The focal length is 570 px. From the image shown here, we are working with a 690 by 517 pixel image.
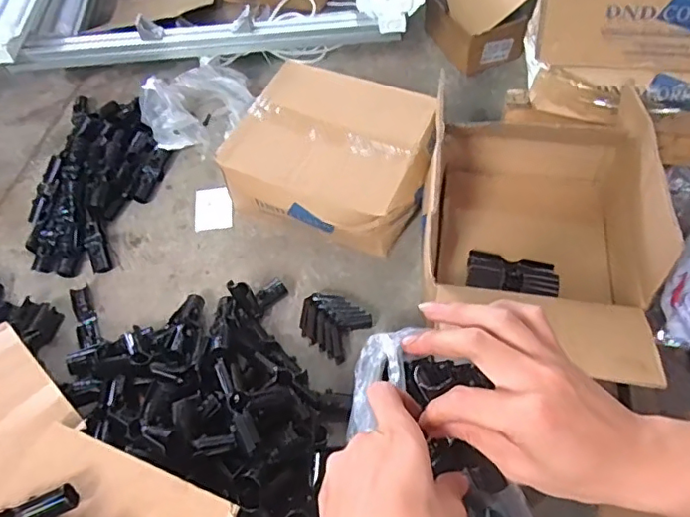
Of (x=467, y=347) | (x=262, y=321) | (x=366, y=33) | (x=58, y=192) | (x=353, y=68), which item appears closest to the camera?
(x=467, y=347)

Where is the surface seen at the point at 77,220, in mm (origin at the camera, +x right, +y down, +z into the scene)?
(-472, -67, 1000)

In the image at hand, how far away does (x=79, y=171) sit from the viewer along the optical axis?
1028mm

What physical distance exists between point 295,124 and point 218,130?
32.1cm

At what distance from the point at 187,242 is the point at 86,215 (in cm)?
18.3

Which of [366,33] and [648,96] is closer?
[648,96]

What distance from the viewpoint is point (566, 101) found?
34.62 inches

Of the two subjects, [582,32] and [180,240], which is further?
[180,240]

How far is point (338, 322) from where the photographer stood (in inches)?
34.55

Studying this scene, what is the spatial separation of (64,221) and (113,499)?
0.547 metres

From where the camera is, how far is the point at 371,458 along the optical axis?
1.116ft

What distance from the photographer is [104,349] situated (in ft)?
2.801

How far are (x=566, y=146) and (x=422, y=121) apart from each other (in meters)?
0.242

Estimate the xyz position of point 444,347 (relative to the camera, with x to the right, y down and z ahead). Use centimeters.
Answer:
(6.4, 5.7, 36.3)

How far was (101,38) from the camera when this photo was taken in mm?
1122

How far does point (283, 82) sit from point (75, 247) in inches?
18.61

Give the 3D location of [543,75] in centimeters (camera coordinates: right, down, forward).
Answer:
(30.5, -28.2, 87.3)

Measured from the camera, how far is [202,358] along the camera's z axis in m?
0.812

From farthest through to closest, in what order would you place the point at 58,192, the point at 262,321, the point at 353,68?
the point at 353,68, the point at 58,192, the point at 262,321

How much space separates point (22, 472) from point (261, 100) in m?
0.695

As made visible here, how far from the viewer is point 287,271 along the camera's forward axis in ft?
3.180

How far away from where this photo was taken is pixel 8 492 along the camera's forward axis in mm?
640

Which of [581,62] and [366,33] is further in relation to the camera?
[366,33]
